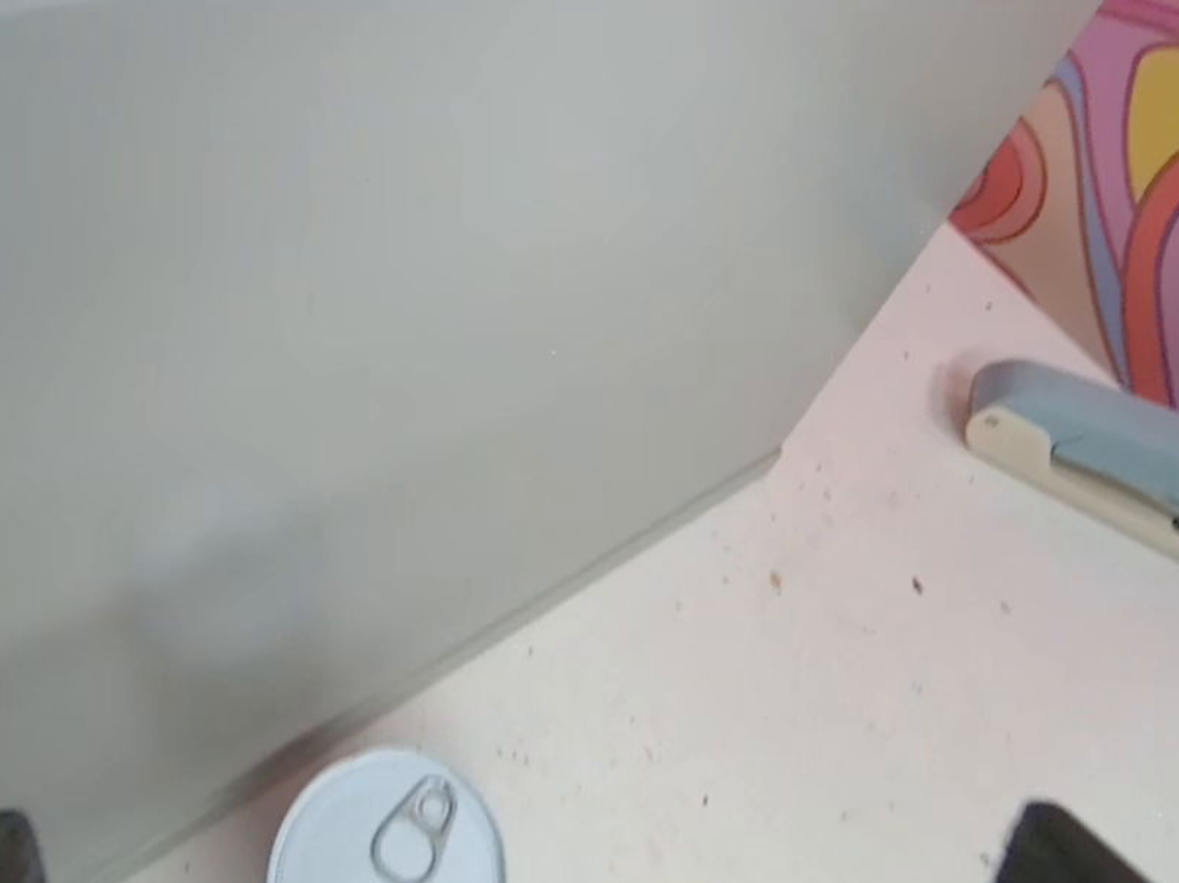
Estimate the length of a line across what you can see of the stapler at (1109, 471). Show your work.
Physical size ~ 6.7 cm
Opposite edges: (1090, 515), (1142, 400)
Size in pixels = sqrt((1142 - 1090)**2 + (515 - 400)**2) = 126 px
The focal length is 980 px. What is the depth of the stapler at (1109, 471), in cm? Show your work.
Distance = focal length * physical size / size in pixels = 980 * 6.7 / 126 = 52.1 cm
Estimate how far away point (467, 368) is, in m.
0.229
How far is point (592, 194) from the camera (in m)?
0.207
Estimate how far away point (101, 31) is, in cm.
11.3
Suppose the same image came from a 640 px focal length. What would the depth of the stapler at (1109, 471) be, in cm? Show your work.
Distance = focal length * physical size / size in pixels = 640 * 6.7 / 126 = 34.0 cm
